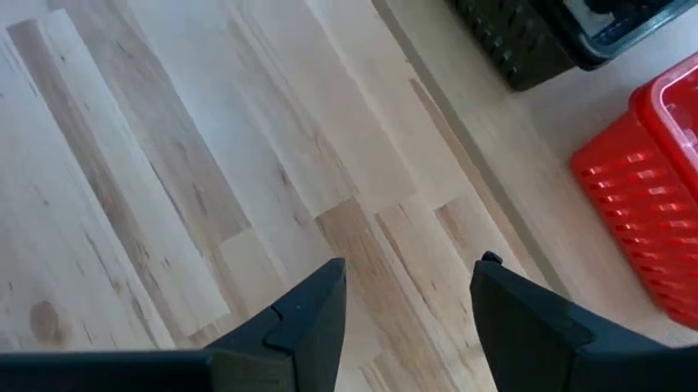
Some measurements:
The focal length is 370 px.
1. What's the approach distance from the fingertips to the red basket @ (654,168)? I need it in centimeters. Use a full sentence.
Along where the gripper points, the separation between its tips and the red basket @ (654,168) is 3.2 cm.
2. Give me the in-plane correction for aiming the gripper at the red basket @ (654,168). I need it in centimeters. Use a full sentence.
In the plane perpendicular to the gripper's axis, the tool must move to align with the red basket @ (654,168) by 8.9 cm to the right and 2.3 cm up.
